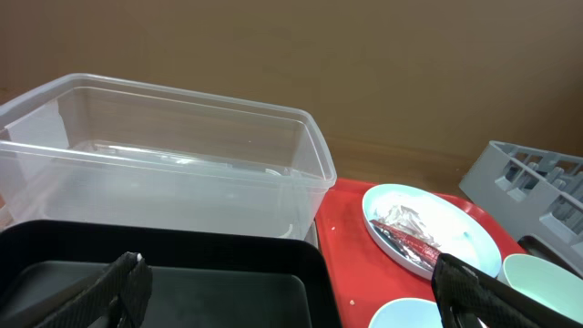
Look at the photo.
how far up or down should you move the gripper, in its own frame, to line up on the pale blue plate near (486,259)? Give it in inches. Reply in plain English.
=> The up/down offset of the pale blue plate near (486,259) from the tool axis, in the gripper's own frame, is 8.1 inches down.
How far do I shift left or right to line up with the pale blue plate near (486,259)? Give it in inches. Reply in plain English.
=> Compared with the fingertips, the pale blue plate near (486,259) sits off to the side by 10.0 inches to the right.
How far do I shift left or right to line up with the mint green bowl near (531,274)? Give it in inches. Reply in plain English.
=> Compared with the fingertips, the mint green bowl near (531,274) sits off to the side by 11.2 inches to the right.
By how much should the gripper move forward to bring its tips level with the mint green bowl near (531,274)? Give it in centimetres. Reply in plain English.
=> The approach-axis offset between the TCP and the mint green bowl near (531,274) is 18.4 centimetres.
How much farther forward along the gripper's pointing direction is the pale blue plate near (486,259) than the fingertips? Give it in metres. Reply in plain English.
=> Counting only the direction the gripper points, the pale blue plate near (486,259) is ahead of the jaw tips by 0.218 metres.
